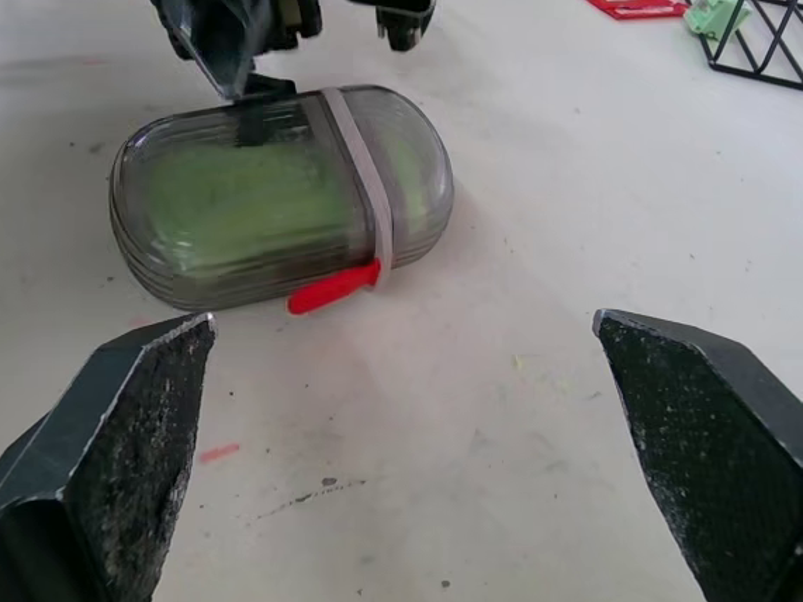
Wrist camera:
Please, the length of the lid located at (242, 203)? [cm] about 11.1 centimeters
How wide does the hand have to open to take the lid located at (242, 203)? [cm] about 6.6 centimeters
